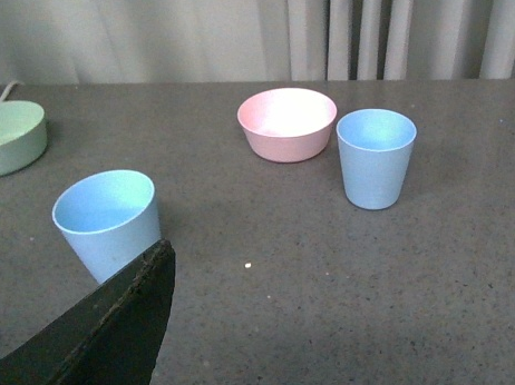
Measured side to side, is the top blue cup at 376,138 larger than 40 millimeters? Yep
Please tell me how long the top blue cup at 376,138 is. No need to be exact. 102 millimeters
Which is the far one, the top blue cup at 376,138 or the mint green bowl at 3,121? The mint green bowl
